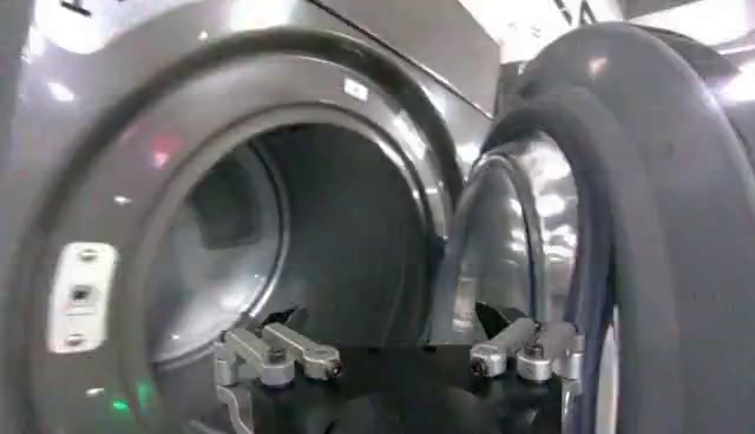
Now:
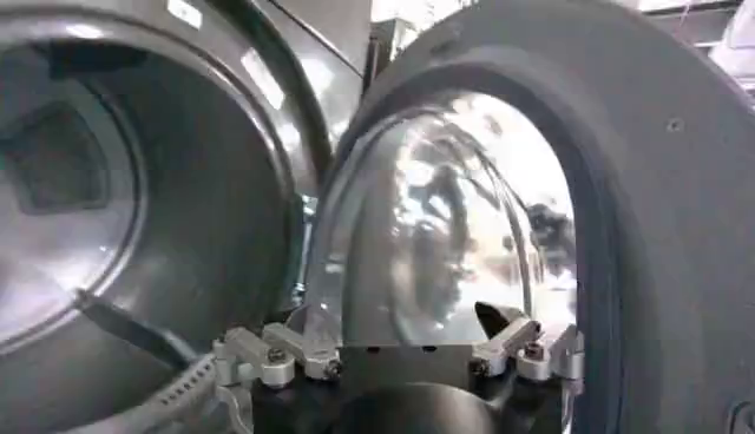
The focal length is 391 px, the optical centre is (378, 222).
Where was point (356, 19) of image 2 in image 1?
[487, 68]
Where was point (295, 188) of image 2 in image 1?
[435, 227]
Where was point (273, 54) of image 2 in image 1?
[419, 112]
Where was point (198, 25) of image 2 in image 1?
[365, 98]
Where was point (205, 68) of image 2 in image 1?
[366, 132]
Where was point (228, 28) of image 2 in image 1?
[384, 96]
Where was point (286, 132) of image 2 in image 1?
[427, 179]
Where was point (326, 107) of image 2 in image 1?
[461, 152]
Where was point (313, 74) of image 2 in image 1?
[450, 125]
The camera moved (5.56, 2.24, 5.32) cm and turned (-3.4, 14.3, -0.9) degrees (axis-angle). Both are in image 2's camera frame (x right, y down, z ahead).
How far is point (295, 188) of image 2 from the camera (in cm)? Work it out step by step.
In image 1: (435, 227)
Lens distortion: small
Corrected for the turn = (435, 227) rotated by (3.4, -14.3, 0.9) degrees = (337, 204)
Parallax in x = 337 - 295 = 42 px
Pixels from centre = 337 - 378 = -41 px
Depth = (focal length · move right - pixels from centre · move ahead) / parallax = (391 · 5.56 - (-41) · 5.32) / 42 = (2173.96 - (-218.12)) / 42 = 2392.08 / 42 = 57.0 cm
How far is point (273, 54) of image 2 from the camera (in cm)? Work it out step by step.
In image 1: (419, 112)
Lens distortion: small
Corrected for the turn = (419, 112) rotated by (3.4, -14.3, 0.9) degrees = (323, 86)
Parallax in x = 323 - 273 = 50 px
Pixels from centre = 323 - 378 = -55 px
Depth = (focal length · move right - pixels from centre · move ahead) / parallax = (391 · 5.56 - (-55) · 5.32) / 50 = (2173.96 - (-292.6)) / 50 = 2466.56 / 50 = 49.3 cm
